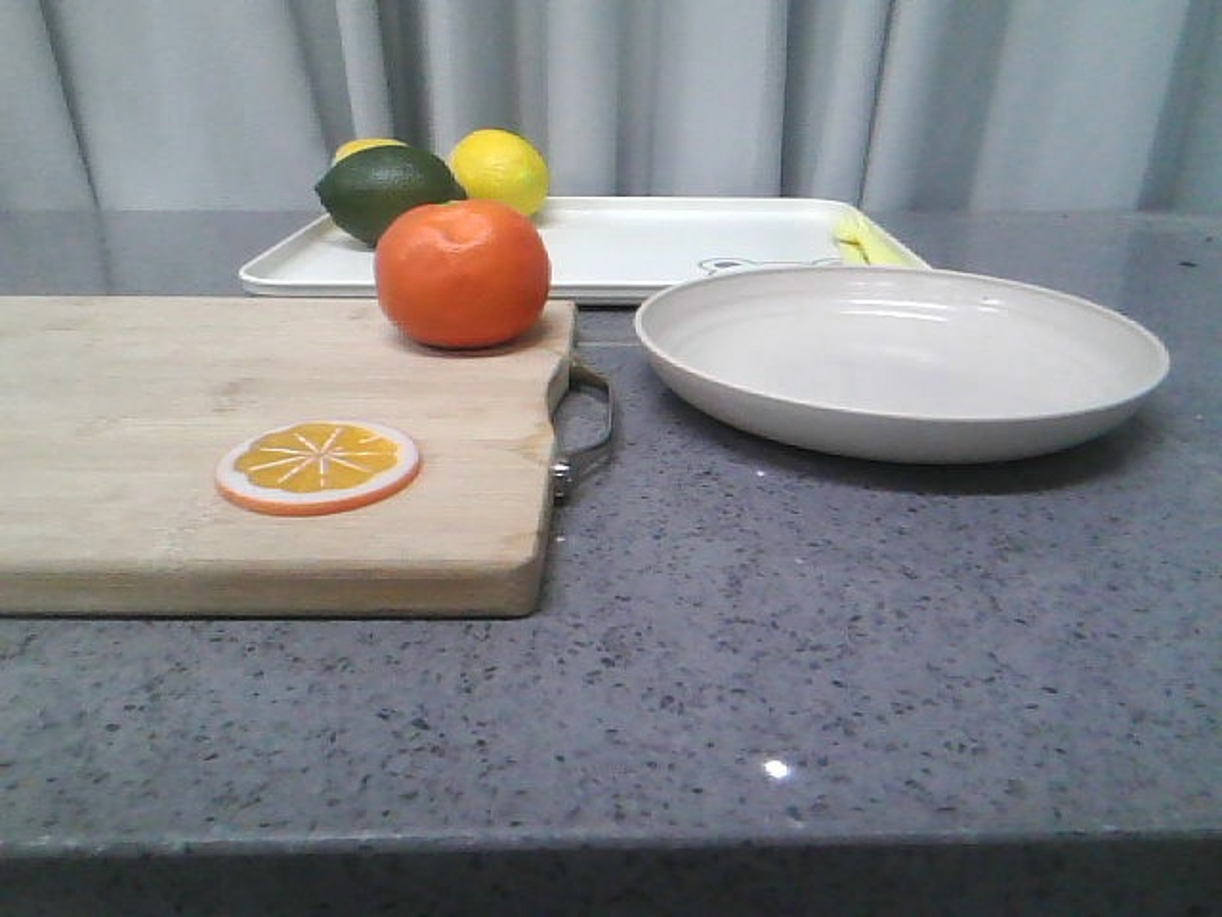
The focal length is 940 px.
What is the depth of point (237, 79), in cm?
71.0
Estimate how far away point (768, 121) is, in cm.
73.5
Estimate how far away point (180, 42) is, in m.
0.709
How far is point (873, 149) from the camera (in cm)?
74.7
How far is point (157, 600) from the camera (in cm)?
23.4
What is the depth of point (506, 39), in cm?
80.0
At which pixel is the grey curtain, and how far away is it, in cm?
(890, 104), 73.4 cm
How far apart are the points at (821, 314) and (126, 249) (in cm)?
60.6
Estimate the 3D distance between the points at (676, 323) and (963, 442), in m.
0.165
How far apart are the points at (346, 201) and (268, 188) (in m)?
0.208
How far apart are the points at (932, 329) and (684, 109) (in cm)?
39.4
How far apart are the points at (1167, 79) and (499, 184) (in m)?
0.535
